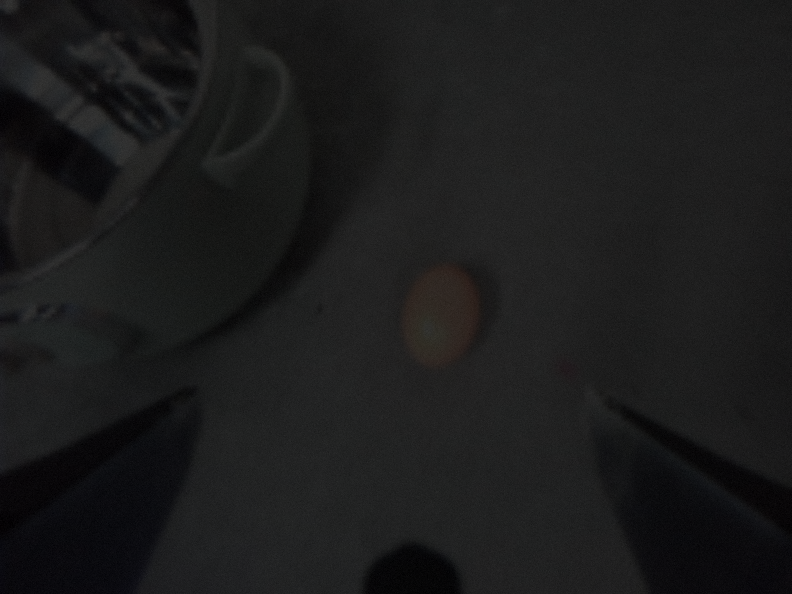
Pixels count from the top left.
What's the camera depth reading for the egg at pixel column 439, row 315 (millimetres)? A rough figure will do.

303

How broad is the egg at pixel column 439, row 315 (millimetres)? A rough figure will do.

44

